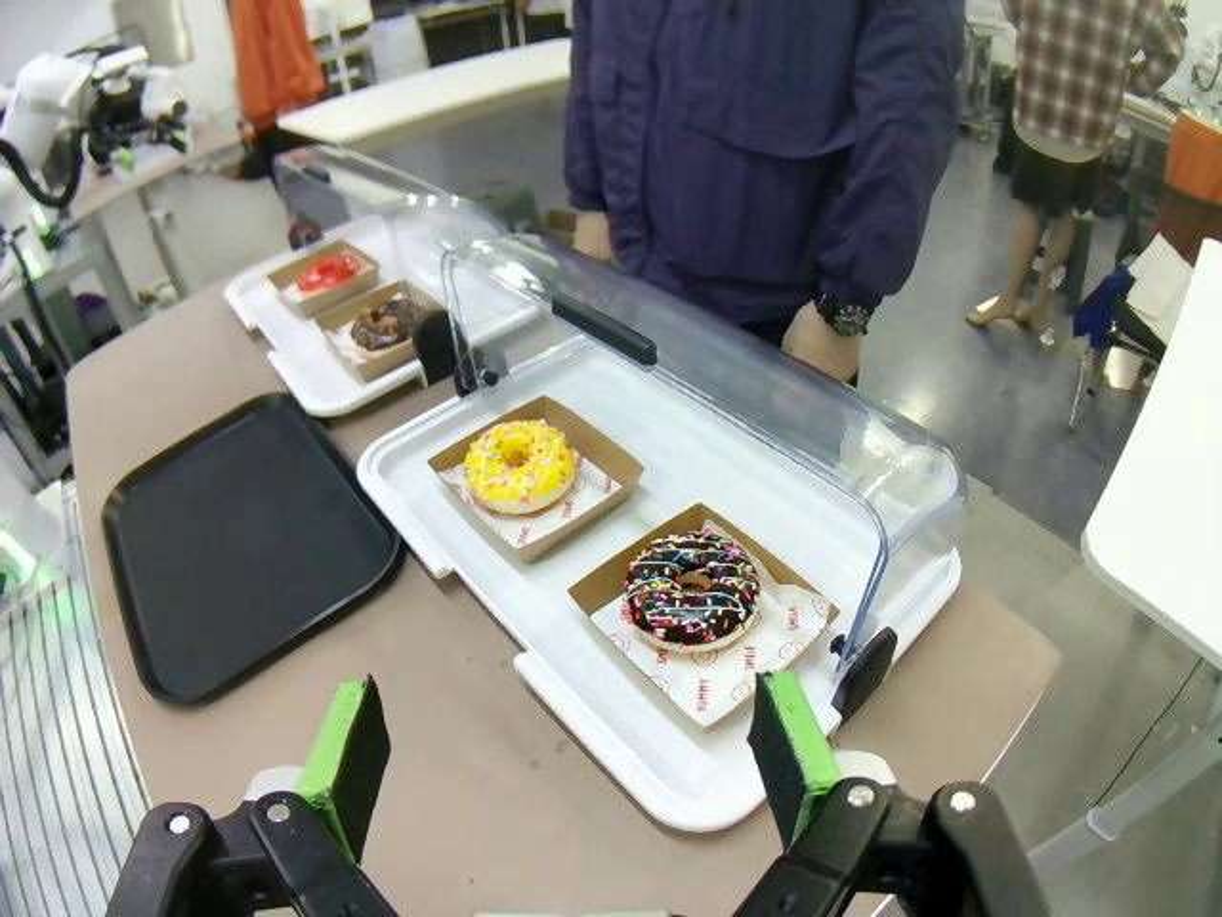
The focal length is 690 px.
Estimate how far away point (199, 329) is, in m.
0.862
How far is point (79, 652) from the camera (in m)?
0.639
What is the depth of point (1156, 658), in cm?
125.5
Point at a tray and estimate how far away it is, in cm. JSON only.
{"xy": [243, 535], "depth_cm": 57.6}
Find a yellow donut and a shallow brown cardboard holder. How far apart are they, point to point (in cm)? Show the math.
Yellow donut: at (520, 467), depth ≈ 56.5 cm
Shallow brown cardboard holder: at (583, 438), depth ≈ 60.5 cm
Gap in the image plane ≈ 5.6 cm
Depth gap = 60.5 − 56.5 = 4.0 cm
Straight-line distance = √(gap in the image plane² + depth gap²) = √(5.6² + 4.0²) = 6.9 cm
